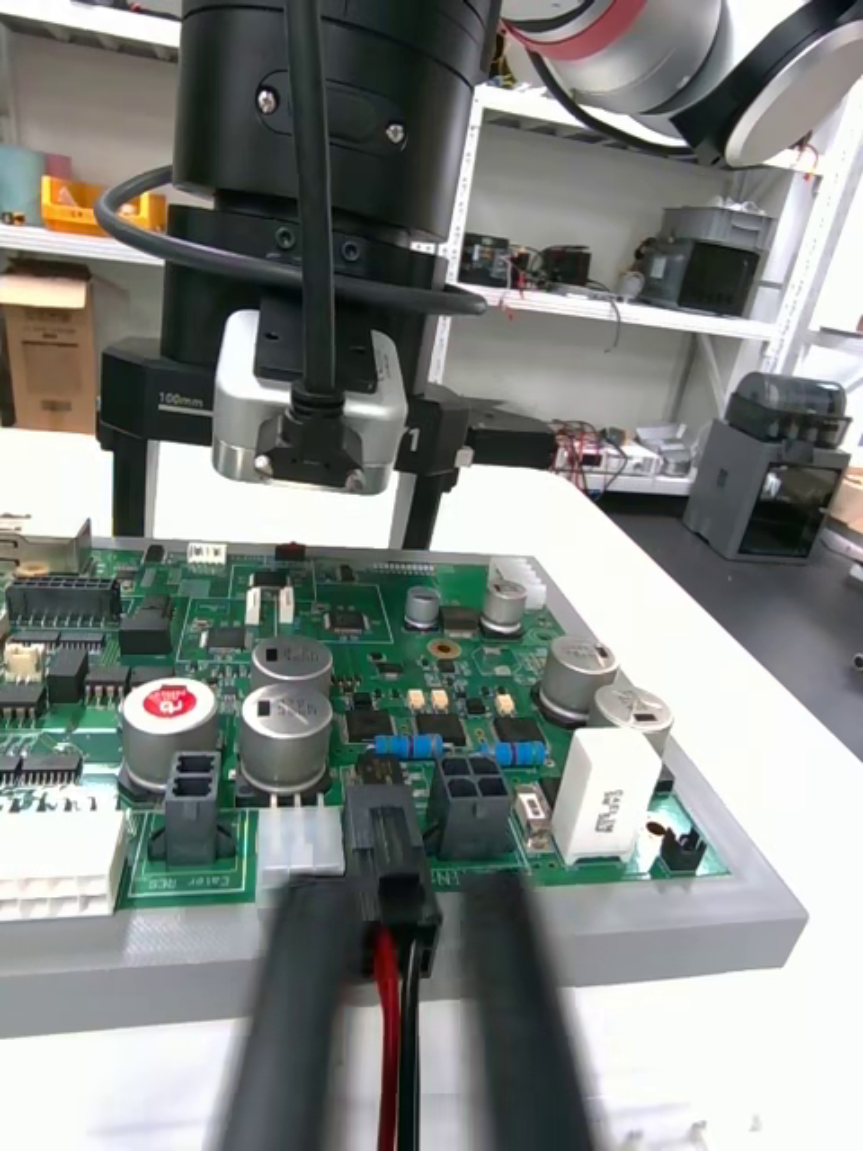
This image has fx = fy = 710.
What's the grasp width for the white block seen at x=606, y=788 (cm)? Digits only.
1.7

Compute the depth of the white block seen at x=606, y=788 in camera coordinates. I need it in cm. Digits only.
13.1

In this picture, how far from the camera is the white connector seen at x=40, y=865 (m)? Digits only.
0.112

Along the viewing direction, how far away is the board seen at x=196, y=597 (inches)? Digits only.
8.5

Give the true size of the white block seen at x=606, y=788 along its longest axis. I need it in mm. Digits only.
25

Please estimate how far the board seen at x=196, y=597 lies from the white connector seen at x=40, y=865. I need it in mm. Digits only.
112

